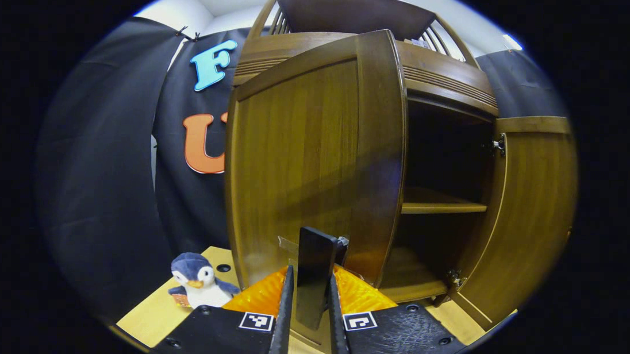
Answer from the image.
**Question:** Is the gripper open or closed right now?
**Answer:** The gripper looks nearly closed, with its fingers around a dark, flat piece.

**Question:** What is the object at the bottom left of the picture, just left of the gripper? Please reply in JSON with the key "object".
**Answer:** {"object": "plush penguin"}

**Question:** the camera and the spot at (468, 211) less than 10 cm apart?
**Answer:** No

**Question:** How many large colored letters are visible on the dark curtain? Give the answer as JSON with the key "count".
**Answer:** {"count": 2}

